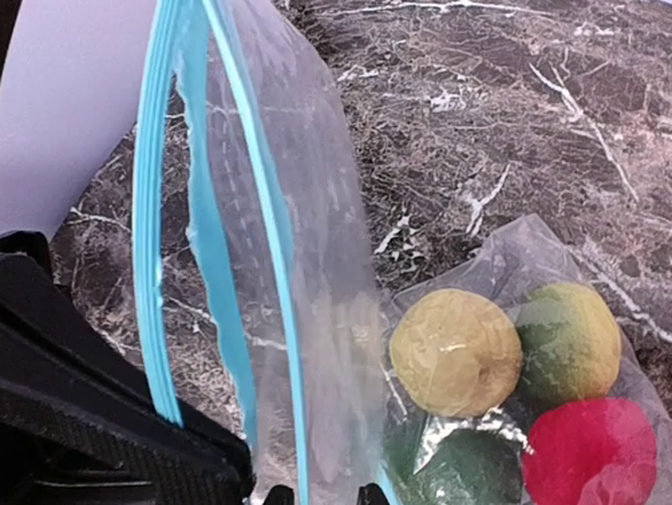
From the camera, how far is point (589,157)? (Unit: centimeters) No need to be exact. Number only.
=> 32
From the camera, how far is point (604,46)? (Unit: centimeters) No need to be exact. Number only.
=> 37
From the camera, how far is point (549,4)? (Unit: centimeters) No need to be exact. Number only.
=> 41
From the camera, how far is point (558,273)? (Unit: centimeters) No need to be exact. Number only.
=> 29
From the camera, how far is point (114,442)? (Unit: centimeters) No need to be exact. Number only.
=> 7
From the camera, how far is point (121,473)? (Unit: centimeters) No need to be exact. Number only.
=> 8
